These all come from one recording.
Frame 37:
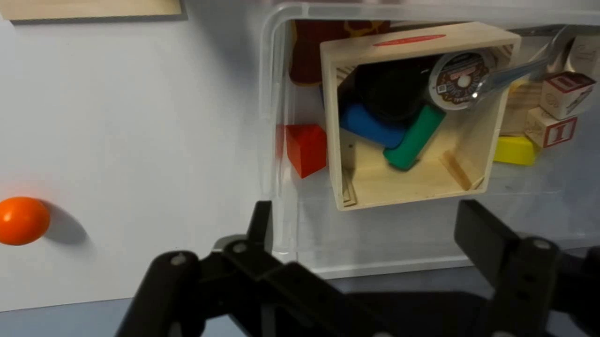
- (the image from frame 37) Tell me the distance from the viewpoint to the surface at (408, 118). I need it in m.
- 0.302 m.
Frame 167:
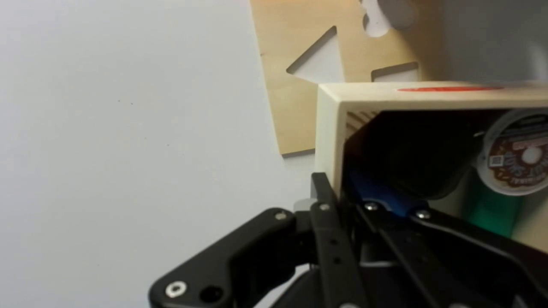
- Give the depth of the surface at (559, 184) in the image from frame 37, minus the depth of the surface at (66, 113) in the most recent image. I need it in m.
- 0.172 m.
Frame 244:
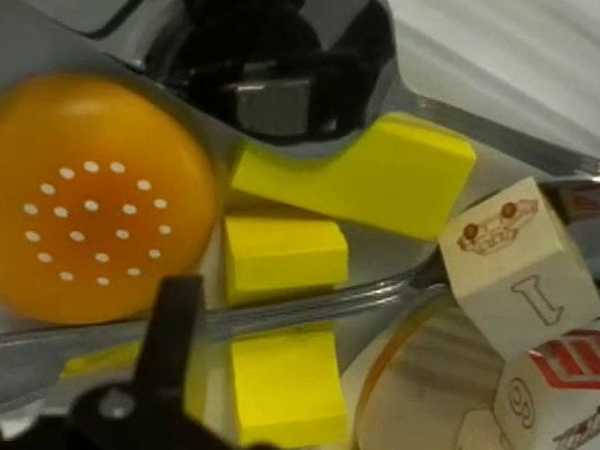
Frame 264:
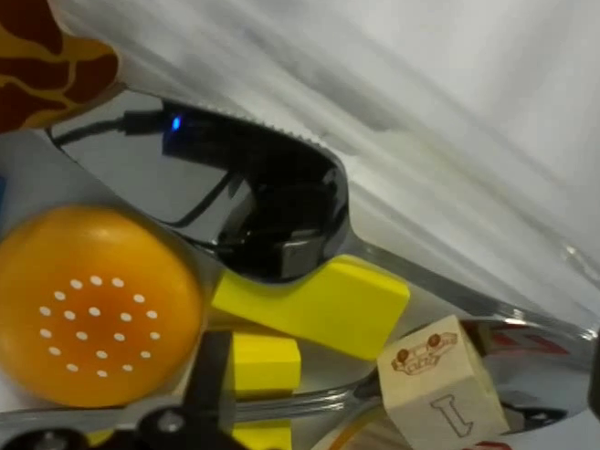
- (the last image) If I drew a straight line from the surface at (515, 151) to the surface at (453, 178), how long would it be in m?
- 0.023 m.
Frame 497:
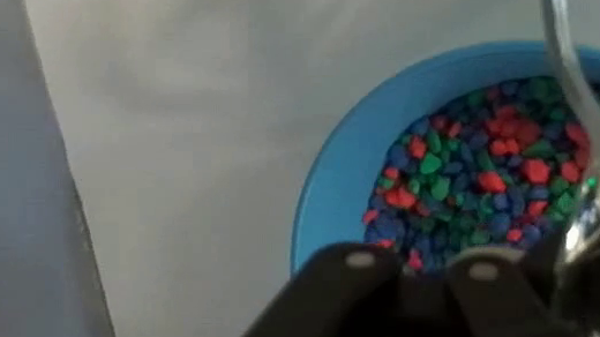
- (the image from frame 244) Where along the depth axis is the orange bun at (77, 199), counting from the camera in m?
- 0.232 m.
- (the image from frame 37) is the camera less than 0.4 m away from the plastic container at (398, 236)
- No.
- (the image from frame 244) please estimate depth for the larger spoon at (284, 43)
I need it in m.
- 0.225 m.
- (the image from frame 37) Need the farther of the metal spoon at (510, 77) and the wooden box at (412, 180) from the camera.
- The wooden box.
